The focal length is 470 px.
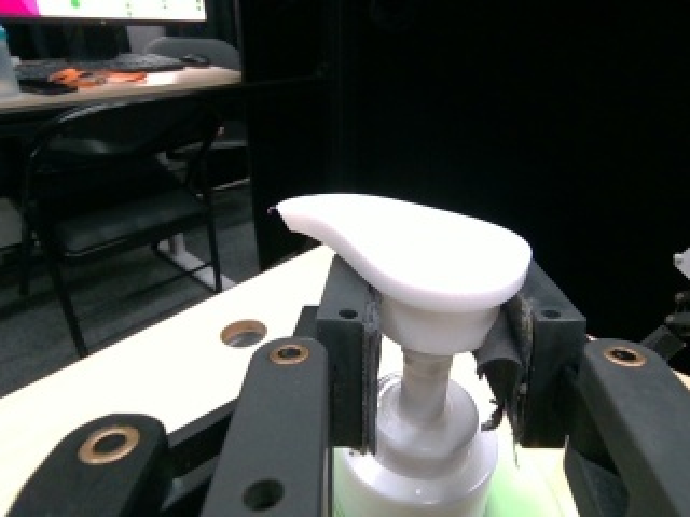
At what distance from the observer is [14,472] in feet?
1.245

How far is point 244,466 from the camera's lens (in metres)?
0.051

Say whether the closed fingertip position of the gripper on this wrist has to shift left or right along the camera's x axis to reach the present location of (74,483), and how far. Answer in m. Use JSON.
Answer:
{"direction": "left", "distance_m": 0.049}

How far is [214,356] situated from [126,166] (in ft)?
3.791

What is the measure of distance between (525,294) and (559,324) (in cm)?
1.1

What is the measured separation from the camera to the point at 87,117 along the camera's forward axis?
3.205 ft

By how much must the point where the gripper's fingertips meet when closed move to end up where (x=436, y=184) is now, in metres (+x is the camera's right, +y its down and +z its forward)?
(0.259, -0.232, 1.285)

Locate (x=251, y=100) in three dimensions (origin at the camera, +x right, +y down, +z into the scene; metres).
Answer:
(-0.244, -0.418, 1.259)

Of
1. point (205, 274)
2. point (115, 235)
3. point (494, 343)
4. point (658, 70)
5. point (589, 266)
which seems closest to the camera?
point (494, 343)

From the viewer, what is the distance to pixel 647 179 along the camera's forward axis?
95.7 cm

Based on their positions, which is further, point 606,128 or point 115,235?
point 115,235

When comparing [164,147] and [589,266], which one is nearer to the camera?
[589,266]

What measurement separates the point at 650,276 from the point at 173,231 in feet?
4.038

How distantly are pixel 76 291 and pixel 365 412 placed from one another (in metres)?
1.954

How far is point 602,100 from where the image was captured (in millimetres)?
975

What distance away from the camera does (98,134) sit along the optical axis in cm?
107.0

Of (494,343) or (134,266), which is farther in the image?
(134,266)

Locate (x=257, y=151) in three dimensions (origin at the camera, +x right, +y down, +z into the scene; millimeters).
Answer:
(-241, -299, 1338)

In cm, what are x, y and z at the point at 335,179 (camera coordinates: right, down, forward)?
(-2.8, -26.1, 156.5)

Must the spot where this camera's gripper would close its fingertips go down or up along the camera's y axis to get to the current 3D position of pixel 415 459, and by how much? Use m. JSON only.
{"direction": "down", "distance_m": 0.037}

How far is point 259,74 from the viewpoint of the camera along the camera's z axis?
1.281 metres

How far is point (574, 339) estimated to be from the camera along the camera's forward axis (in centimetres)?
7.7

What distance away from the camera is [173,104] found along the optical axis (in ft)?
3.726

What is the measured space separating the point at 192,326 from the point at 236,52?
193.6 centimetres

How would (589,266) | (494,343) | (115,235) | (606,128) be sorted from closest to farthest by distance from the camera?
(494,343)
(606,128)
(589,266)
(115,235)

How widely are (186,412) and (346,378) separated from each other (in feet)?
1.282

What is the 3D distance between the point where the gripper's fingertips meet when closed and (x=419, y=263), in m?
0.027
